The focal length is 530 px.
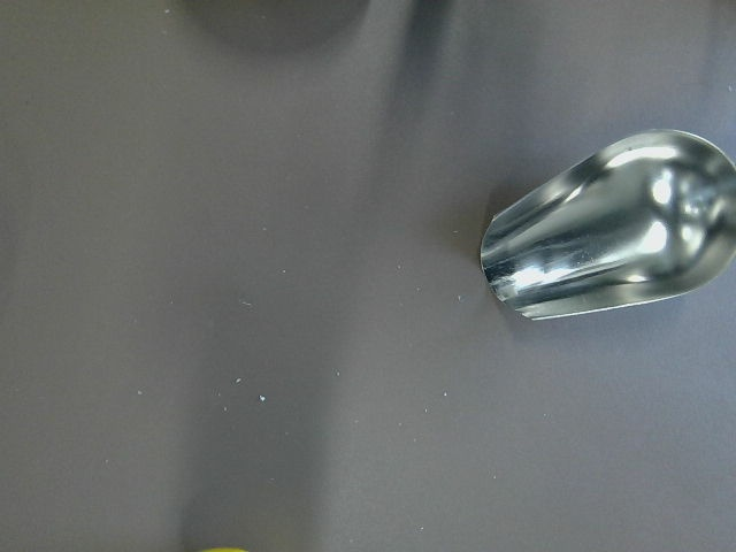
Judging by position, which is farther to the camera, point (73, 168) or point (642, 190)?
point (73, 168)

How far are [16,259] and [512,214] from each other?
321mm

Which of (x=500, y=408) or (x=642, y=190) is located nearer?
(x=642, y=190)

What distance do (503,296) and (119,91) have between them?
28.3 centimetres

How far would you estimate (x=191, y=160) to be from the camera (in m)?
0.347

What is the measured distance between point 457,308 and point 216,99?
208 mm

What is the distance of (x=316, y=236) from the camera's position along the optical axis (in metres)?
0.346

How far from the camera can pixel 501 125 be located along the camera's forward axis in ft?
1.139

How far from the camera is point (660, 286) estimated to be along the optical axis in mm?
318

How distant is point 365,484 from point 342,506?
2.0cm

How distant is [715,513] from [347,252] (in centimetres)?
29.1

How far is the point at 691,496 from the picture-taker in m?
0.340

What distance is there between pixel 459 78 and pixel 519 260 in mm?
125

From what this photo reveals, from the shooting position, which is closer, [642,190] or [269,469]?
[642,190]

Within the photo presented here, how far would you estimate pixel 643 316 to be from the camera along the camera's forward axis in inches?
13.53

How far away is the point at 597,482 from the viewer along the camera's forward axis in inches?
13.41

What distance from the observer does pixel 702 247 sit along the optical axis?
31.5 centimetres

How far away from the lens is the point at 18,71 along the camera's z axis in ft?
1.147

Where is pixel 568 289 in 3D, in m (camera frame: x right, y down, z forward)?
(0.123, 0.009, 0.328)

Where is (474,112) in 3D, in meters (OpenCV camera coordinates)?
(0.069, -0.106, 0.347)

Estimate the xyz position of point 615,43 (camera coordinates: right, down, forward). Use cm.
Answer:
(16.2, -15.2, 34.8)
